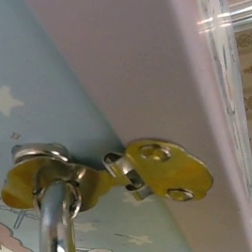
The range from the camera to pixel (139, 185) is 7 cm.
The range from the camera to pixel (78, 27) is 4 cm.
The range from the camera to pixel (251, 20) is 78 cm.
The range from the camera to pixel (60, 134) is 6 cm.
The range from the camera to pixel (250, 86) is 75 cm.
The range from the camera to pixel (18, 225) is 10 cm.
